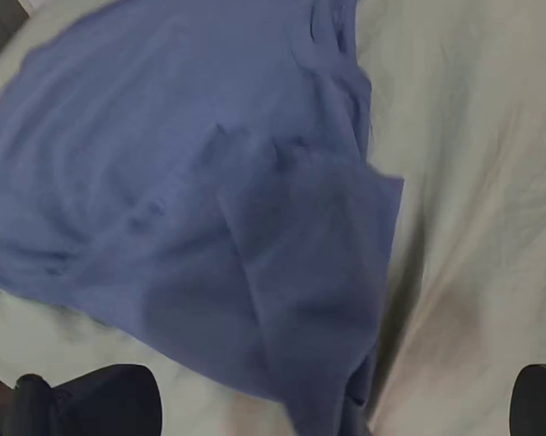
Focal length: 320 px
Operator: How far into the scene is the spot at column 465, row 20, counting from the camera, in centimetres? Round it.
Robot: around 20 cm
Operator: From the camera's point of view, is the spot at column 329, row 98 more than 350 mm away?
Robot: no
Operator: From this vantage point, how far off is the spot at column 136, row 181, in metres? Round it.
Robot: around 0.22 m
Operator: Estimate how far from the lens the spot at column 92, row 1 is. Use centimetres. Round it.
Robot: around 53 cm
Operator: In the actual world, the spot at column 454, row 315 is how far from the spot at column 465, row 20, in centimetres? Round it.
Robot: around 24 cm
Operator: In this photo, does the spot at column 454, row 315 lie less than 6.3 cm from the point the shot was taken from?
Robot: no
